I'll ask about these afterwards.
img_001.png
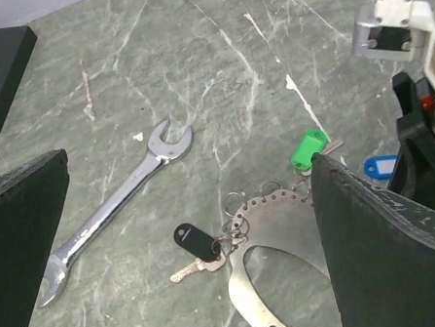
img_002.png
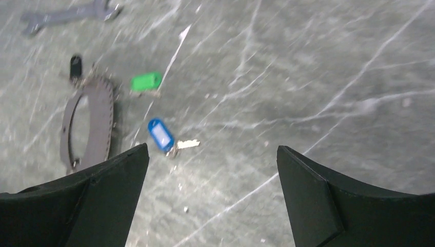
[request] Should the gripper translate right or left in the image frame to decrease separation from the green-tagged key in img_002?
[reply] Left.
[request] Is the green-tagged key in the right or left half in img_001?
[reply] Right.
